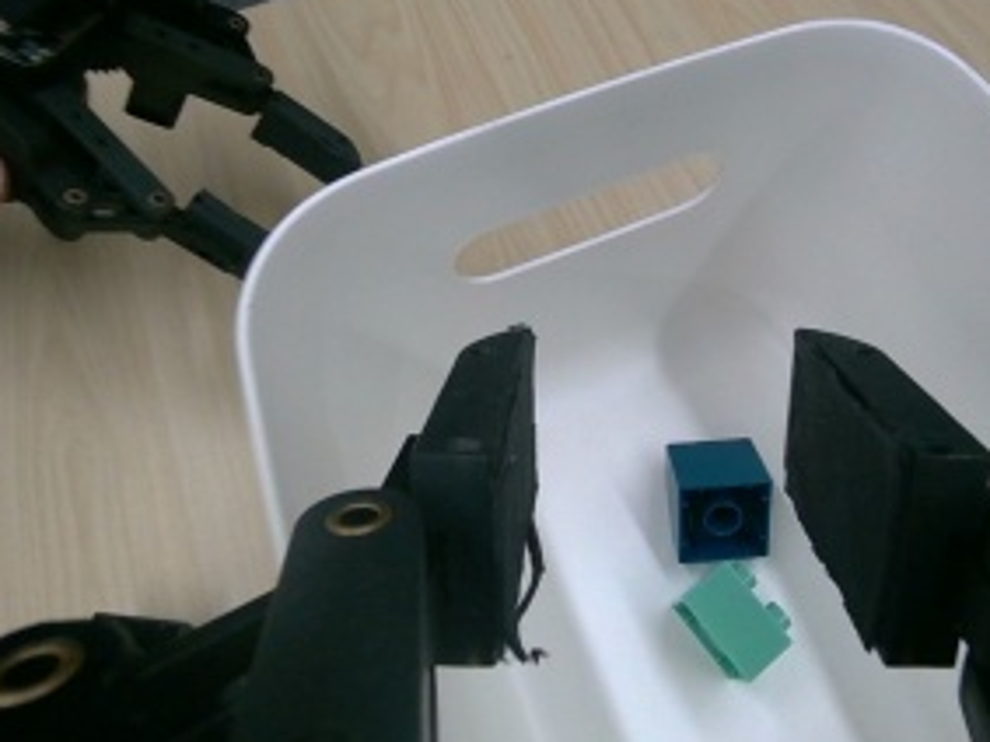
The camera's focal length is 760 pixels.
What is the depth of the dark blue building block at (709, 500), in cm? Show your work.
Real size ≈ 3.3 cm
Edges: (669, 500), (767, 500)
Apparent size = 767 - 669 = 98 px
Depth = focal length * real size / apparent size = 760 * 3.3 / 98 = 25.6 cm
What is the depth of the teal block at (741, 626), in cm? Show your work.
Real size ≈ 3.0 cm
Edges: (704, 581), (771, 662)
Apparent size = sqrt((771 - 704)^2 + (662 - 581)^2) = 105 px
Depth = focal length * real size / apparent size = 760 * 3.0 / 105 = 21.7 cm
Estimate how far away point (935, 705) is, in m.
0.250
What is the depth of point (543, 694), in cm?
25.4
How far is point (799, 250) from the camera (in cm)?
26.3
